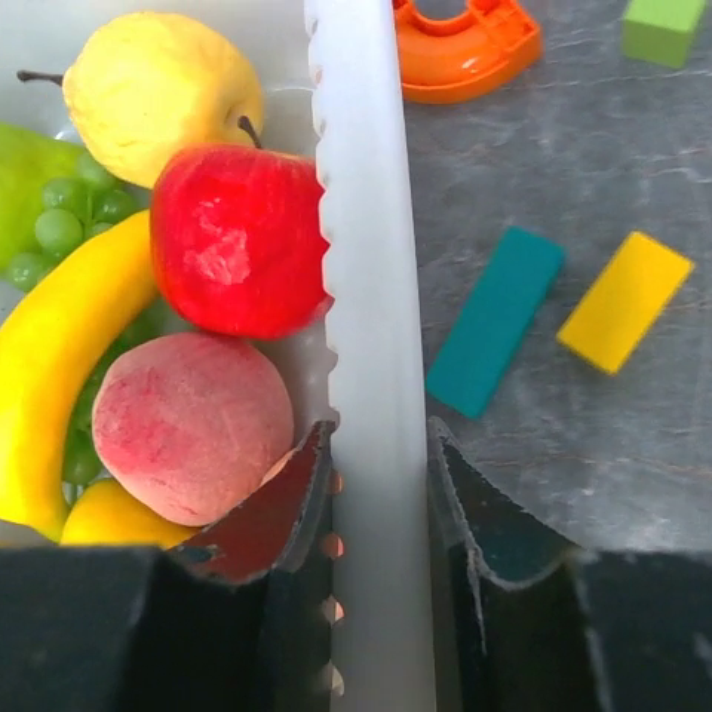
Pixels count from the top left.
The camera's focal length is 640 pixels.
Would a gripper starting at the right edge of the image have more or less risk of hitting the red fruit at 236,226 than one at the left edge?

less

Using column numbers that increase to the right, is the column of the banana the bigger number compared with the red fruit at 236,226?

no

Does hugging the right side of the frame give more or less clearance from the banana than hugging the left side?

more

